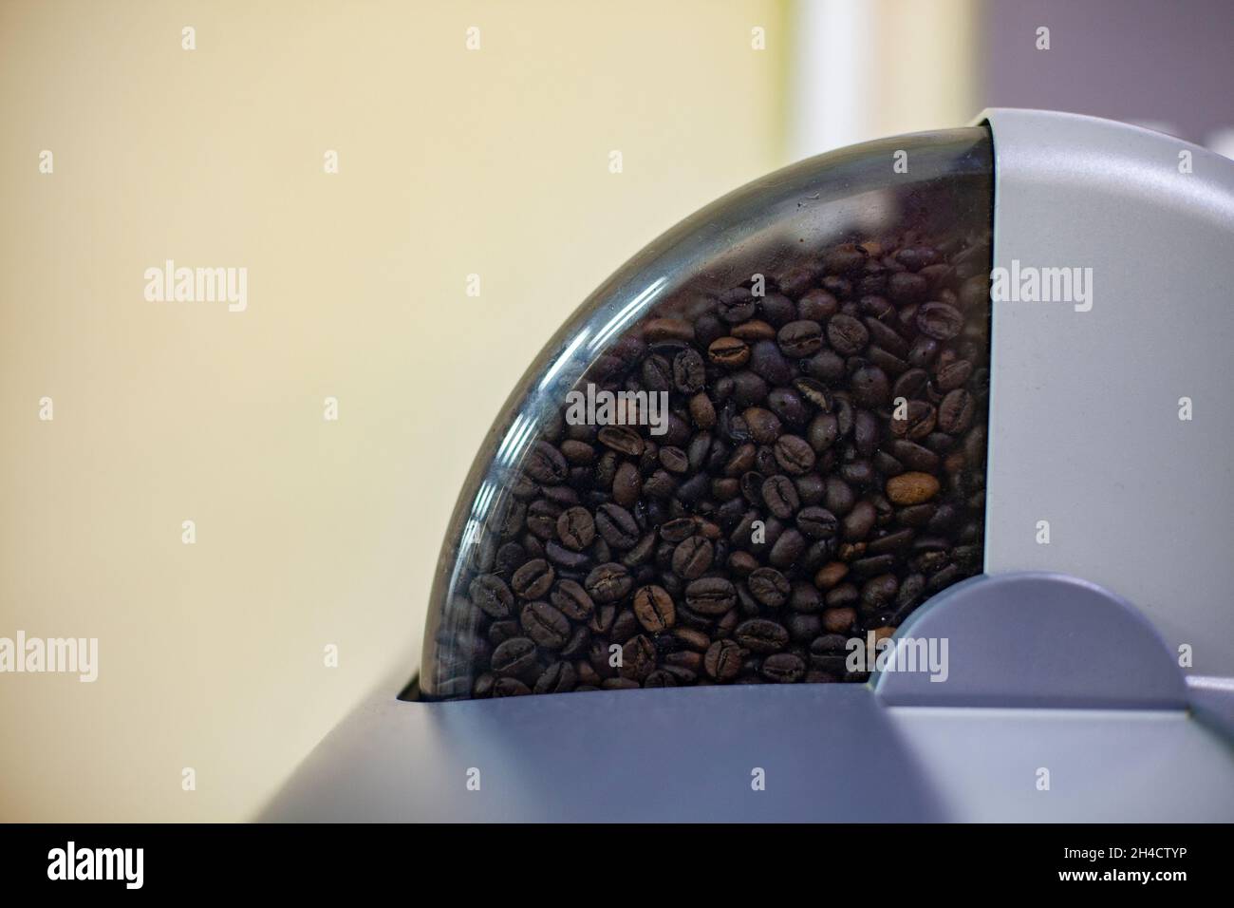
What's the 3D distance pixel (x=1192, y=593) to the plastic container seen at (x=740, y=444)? around 10.3 cm
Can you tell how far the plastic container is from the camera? around 25.0 cm
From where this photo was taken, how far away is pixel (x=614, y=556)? around 25.1 cm
